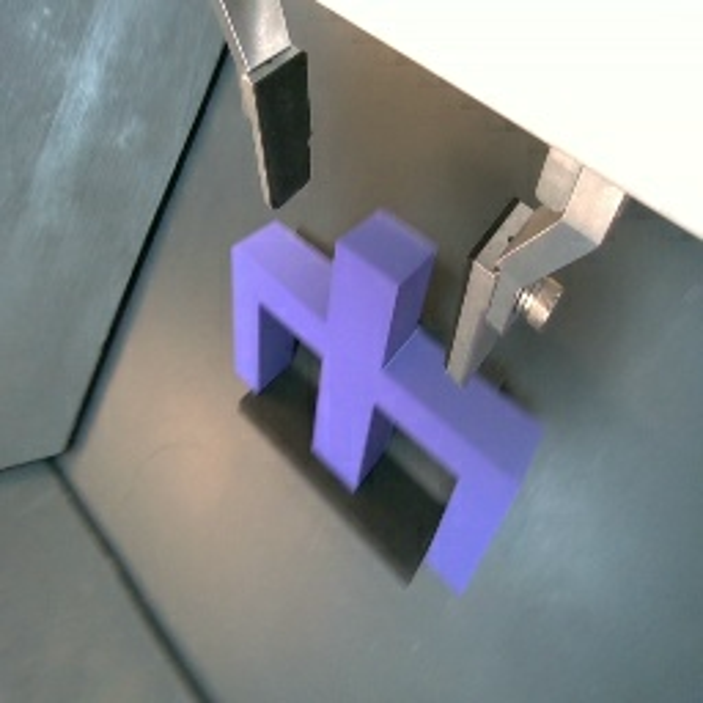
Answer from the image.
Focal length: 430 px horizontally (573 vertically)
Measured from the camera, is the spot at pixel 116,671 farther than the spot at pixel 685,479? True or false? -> true
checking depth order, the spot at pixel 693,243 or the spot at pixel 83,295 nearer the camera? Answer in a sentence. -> Comparing how far the spot at pixel 693,243 and the spot at pixel 83,295 are from the camera, the nearer is the spot at pixel 693,243.
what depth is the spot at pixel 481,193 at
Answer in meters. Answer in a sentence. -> The range from the camera to the spot at pixel 481,193 is 0.242 m.
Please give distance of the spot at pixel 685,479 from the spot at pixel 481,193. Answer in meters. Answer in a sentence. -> Going straight from the spot at pixel 685,479 to the spot at pixel 481,193 covers 0.144 m.
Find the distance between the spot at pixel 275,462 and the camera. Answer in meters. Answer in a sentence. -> The camera sees the spot at pixel 275,462 at a depth of 0.279 m.
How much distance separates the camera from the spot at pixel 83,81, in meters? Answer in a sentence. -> Along the camera's viewing axis, the spot at pixel 83,81 is 0.297 m out.
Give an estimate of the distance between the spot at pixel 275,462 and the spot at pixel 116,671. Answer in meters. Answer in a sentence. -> The Euclidean distance from the spot at pixel 275,462 to the spot at pixel 116,671 measures 0.151 m.
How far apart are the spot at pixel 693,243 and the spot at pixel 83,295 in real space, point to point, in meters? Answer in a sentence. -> The distance separating the spot at pixel 693,243 and the spot at pixel 83,295 is roughly 0.385 m.
